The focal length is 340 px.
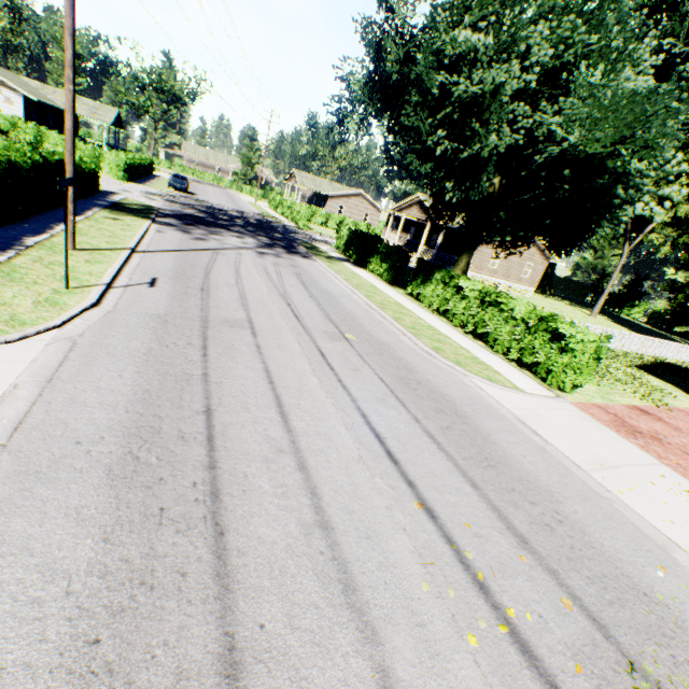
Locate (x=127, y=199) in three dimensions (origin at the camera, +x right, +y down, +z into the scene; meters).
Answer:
(-13.37, -8.93, 21.23)

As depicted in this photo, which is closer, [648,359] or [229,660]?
[229,660]

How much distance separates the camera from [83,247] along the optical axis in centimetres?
1052

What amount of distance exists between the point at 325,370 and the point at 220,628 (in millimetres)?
5195

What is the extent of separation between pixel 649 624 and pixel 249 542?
15.6ft

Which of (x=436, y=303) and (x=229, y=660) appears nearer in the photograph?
(x=229, y=660)

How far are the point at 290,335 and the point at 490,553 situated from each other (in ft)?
21.0

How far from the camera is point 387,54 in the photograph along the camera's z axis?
14516mm

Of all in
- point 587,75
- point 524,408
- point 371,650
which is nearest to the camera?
point 371,650

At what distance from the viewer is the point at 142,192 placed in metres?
26.9

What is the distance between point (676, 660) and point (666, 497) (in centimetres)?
405

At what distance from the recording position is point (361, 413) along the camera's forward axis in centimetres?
648

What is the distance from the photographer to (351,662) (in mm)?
2887

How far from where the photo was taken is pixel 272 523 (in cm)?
385

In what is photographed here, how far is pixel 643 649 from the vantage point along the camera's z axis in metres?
3.74

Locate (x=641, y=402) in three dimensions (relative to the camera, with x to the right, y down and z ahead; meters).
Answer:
(10.98, 2.13, 12.75)

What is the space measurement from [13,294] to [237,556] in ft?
23.0

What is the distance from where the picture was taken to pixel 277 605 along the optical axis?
312 centimetres

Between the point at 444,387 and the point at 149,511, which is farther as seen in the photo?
the point at 444,387

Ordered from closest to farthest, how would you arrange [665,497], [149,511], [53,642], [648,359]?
[53,642], [149,511], [665,497], [648,359]

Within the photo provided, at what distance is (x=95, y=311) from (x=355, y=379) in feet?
18.6

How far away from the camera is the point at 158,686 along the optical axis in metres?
2.43

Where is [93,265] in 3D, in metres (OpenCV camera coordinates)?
(-6.82, -2.15, 9.34)
